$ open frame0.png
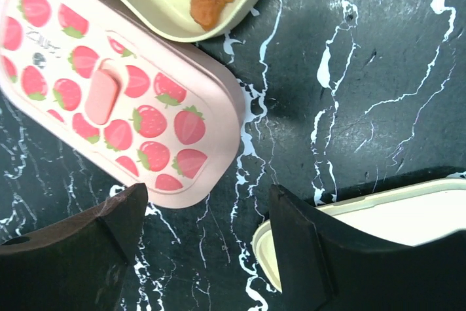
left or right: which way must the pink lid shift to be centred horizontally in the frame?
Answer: right
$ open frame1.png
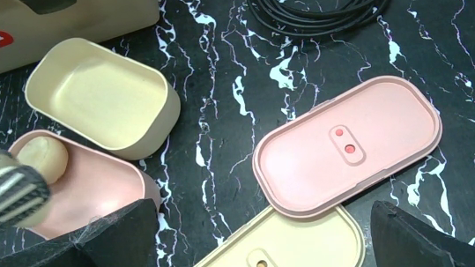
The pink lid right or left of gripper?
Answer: right
